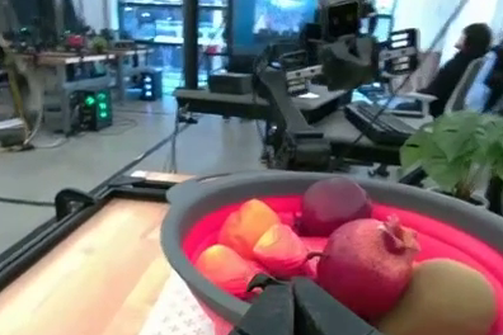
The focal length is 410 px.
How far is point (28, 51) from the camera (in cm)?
455.5
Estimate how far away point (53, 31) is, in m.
5.012
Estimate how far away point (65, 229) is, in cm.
66.8
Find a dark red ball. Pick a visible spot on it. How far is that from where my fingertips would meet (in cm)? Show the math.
Where the fingertips would meet: pixel (287, 291), depth ≈ 11.0 cm
Dark red ball: pixel (365, 268), depth ≈ 19.3 cm
Forward = object depth - fingertip depth = 19.3 - 11.0 = 8.3 cm
Right of the fingertips ≈ 4.4 cm
Down from the fingertips ≈ 0.4 cm
Straight-line distance = √(forward² + right² + down²) = √(8.3² + 4.4² + 0.4²) = 9.4 cm
